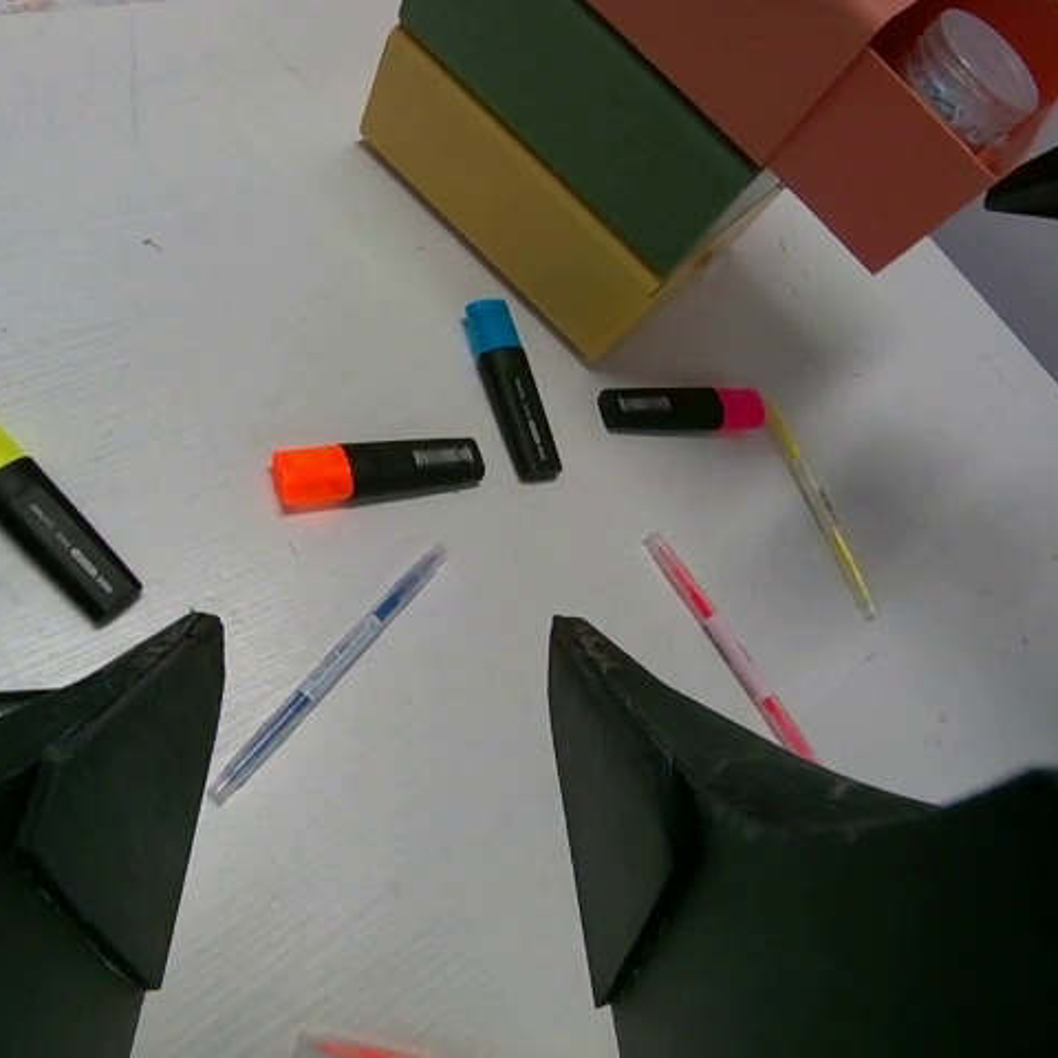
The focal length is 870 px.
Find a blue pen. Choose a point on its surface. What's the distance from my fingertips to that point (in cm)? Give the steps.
Where the fingertips would meet: at (382, 634), depth: about 14.9 cm
Blue pen: at (281, 726), depth: about 35.5 cm
Ahead = object depth - fingertip depth = 35.5 - 14.9 = 20.6 cm
Right of the fingertips: about -4.9 cm
Down from the fingertips: about 6.1 cm
Straight-line distance = sqrt(ahead^2 + right^2 + down^2) = sqrt(20.6^2 + (-4.9)^2 + 6.1^2) = 22.0 cm
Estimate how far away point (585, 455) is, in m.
0.473
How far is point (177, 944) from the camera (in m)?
0.312
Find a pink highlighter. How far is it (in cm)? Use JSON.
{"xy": [686, 408], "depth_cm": 49.3}
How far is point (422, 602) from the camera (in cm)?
40.3
